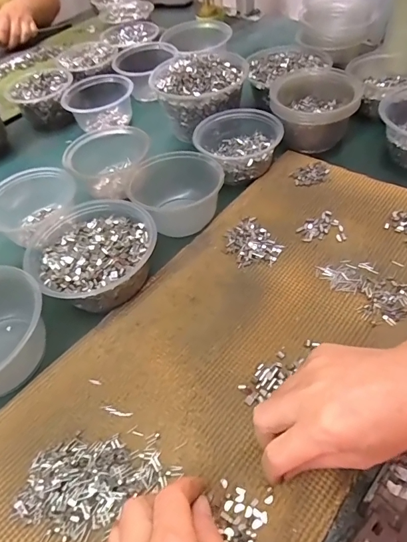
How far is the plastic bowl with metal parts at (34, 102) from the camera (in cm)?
69.1
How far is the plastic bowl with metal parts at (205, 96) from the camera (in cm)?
59.9
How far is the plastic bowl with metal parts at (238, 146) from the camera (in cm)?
52.4
